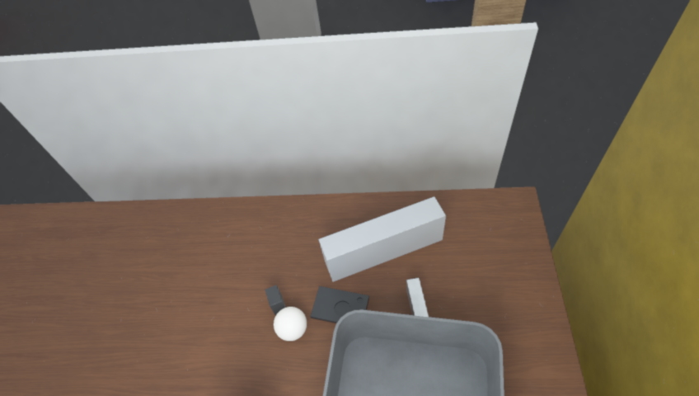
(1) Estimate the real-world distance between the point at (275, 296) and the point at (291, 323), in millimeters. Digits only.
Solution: 61
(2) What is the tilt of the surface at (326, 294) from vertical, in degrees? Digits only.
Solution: 90
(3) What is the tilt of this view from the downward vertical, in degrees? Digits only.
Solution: 35
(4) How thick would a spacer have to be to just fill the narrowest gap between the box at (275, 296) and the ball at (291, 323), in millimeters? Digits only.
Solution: 7
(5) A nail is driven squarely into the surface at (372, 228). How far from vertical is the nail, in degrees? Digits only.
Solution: 0
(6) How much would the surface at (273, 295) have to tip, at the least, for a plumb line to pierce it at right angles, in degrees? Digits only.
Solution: 0
